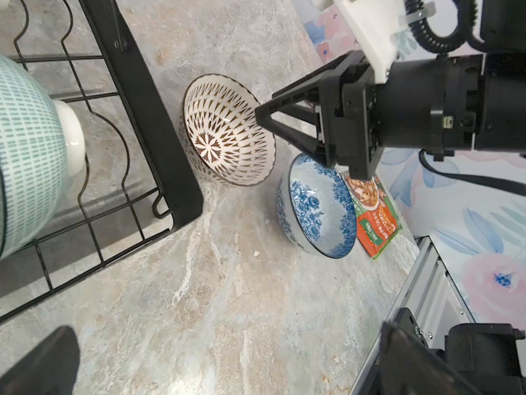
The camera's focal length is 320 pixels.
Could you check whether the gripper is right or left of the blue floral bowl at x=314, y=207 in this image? left
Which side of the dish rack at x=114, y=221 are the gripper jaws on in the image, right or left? right
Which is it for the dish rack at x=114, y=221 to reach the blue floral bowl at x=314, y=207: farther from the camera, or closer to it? farther
